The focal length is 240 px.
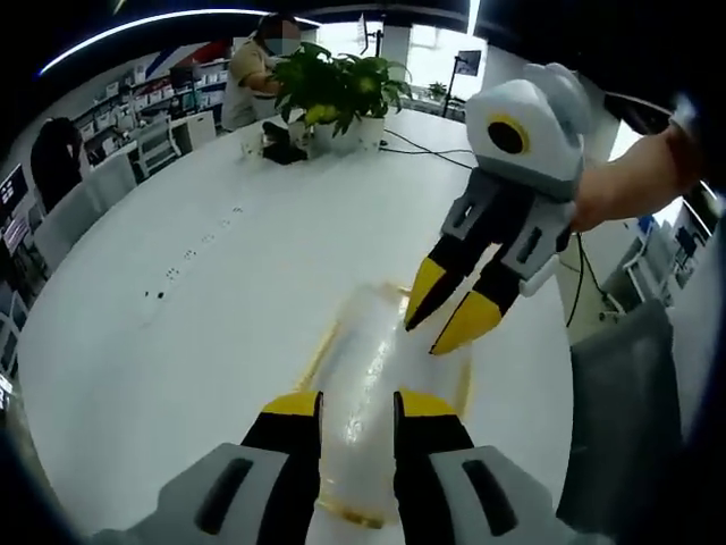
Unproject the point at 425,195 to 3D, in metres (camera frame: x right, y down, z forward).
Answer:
(0.138, -0.176, 0.459)

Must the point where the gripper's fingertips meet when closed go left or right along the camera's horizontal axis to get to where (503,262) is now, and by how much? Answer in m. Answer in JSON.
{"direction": "right", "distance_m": 0.085}

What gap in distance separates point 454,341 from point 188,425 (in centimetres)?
25.3

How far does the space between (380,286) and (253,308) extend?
155 millimetres

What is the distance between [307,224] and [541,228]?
32.5 centimetres

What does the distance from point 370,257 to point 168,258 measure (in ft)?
1.079

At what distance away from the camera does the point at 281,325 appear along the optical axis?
0.819ft

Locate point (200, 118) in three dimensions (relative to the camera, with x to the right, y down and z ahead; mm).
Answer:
(-1945, -1998, 1942)

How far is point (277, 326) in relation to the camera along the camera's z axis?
0.248 m

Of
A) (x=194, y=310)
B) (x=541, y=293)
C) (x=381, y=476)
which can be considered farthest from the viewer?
(x=541, y=293)

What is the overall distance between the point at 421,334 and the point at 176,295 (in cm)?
32.1

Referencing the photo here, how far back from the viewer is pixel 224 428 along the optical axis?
0.169 metres

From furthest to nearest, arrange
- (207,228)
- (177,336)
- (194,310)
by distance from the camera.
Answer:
(207,228), (194,310), (177,336)

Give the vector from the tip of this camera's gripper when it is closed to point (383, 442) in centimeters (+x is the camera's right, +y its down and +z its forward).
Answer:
(2.5, 9.3, 5.5)

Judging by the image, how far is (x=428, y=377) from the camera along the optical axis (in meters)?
0.222

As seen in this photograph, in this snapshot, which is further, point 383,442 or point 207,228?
point 207,228

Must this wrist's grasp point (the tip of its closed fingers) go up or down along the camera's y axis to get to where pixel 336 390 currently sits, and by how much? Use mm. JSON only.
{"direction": "down", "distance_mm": 51}

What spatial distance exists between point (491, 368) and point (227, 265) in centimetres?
36.3

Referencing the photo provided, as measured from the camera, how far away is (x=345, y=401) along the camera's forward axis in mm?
203

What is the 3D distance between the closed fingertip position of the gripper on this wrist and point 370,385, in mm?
103

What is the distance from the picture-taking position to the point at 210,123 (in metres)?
2.111

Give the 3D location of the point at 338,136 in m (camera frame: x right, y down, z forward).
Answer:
(-0.053, -0.381, 0.549)

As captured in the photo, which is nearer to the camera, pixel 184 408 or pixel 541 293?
pixel 184 408

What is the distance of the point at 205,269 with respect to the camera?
29.2 centimetres

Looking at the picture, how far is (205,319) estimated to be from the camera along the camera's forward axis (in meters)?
0.243

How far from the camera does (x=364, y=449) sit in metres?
0.174
